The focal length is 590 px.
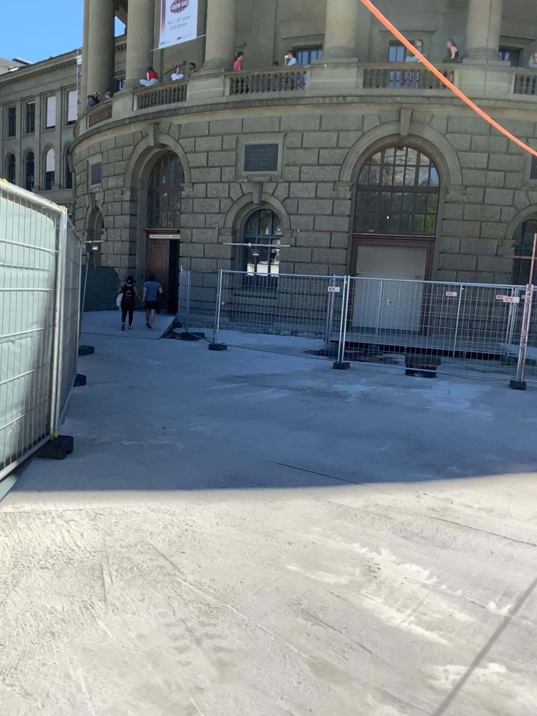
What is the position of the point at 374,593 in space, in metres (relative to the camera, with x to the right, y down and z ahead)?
(0.53, 1.19, 2.97)

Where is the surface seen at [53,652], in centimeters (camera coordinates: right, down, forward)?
(-84, 115, 230)

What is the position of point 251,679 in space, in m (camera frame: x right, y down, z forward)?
(-0.07, 1.23, 2.26)

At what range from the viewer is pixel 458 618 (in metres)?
2.80

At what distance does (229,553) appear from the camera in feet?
10.8

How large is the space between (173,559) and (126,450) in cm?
181

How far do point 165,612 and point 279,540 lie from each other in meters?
1.02

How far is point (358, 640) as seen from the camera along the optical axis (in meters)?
2.56

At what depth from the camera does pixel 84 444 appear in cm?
481

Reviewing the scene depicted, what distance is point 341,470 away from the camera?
4918mm

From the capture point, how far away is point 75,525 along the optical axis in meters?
3.47

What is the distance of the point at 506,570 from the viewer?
3.34 meters

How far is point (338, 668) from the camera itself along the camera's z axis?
237 centimetres

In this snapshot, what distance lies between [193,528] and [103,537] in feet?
1.73

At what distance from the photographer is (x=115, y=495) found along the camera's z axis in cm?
405

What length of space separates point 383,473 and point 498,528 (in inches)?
45.5
